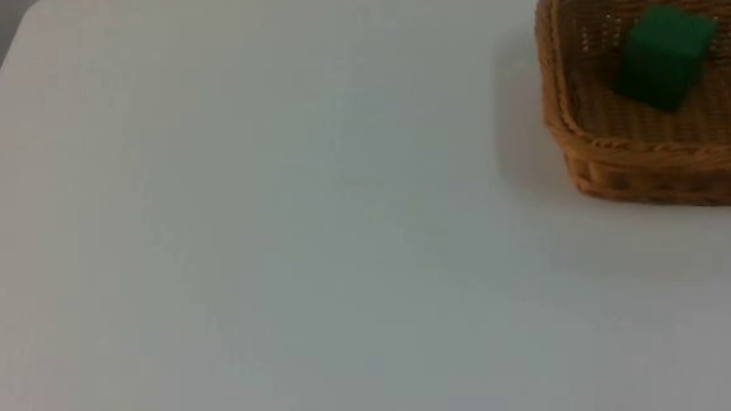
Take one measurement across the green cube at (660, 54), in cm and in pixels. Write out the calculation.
Actual size ≈ 5.2 cm
Edge pixels: (625, 43), (699, 68)
Size in the image = √((699 - 625)² + (68 - 43)²) = 78 px
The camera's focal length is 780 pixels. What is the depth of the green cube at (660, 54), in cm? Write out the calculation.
Depth = focal length × actual size / size in the image = 780 × 5.2 / 78 = 52.0 cm
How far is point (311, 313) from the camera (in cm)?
49.3
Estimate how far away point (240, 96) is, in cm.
63.6
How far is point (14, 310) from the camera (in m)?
0.506
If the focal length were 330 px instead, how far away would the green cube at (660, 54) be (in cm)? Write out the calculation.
Depth = focal length × actual size / size in the image = 330 × 5.2 / 78 = 22.0 cm
